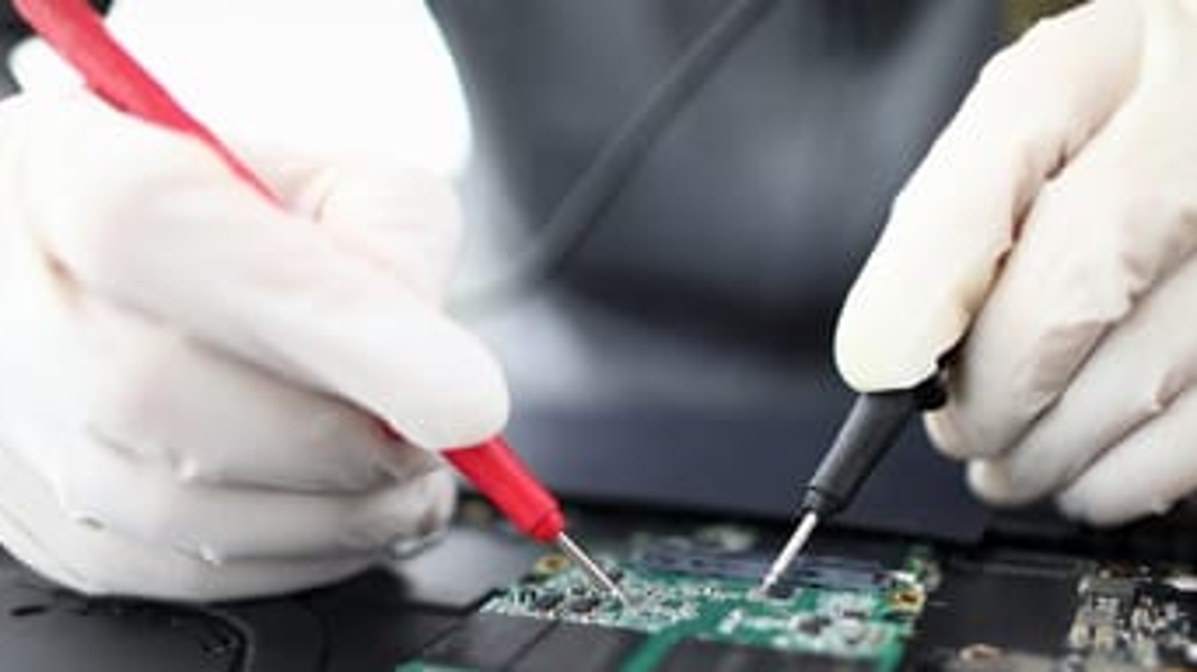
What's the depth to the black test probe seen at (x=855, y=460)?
26.3 centimetres
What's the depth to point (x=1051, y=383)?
27.2 centimetres
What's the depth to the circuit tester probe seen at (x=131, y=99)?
24.3 centimetres
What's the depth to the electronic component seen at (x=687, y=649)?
21.9 centimetres
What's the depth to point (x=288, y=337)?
23.1 centimetres
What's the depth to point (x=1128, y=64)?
26.8 centimetres
